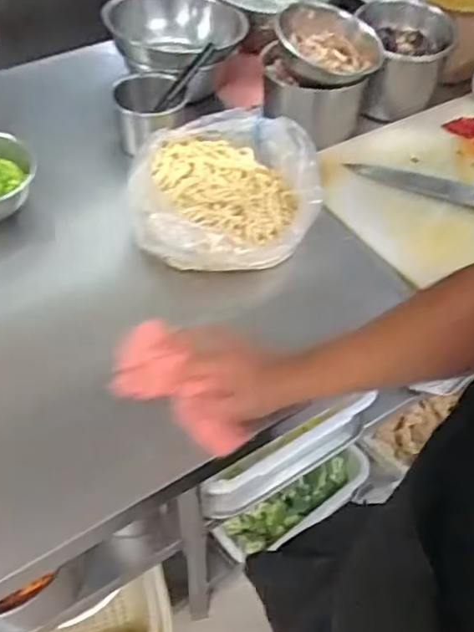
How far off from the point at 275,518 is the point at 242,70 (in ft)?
2.82

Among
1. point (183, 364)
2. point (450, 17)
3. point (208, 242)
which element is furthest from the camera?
point (450, 17)

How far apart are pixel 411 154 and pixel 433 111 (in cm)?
13.5

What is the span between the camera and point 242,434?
0.67 meters

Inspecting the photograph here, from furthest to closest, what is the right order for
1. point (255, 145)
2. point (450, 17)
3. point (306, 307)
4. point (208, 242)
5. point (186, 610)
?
point (186, 610) > point (450, 17) > point (255, 145) > point (306, 307) > point (208, 242)

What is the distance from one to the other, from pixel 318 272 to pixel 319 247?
0.113 feet

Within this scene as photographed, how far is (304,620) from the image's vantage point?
674mm

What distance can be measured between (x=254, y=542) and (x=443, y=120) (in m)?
0.86

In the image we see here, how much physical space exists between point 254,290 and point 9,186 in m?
0.38

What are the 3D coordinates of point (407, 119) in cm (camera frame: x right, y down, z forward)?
(29.2, -33.4, 108.2)

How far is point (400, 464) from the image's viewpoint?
1.41 meters

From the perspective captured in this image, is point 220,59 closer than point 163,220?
No

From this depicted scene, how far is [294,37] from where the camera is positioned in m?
1.01

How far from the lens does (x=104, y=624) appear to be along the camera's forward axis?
1080 mm

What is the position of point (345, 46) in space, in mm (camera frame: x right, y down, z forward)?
(172, -426, 1009)

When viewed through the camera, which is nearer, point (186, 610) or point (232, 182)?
point (232, 182)

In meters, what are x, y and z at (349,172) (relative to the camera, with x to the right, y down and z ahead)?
(0.169, -0.212, 0.937)

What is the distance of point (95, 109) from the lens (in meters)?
1.27

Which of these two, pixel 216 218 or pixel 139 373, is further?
pixel 216 218

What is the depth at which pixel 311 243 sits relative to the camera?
85.8 cm

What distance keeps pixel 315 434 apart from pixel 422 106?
2.088 feet

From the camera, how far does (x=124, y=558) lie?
3.043 ft

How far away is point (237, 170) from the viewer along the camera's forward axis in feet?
2.99
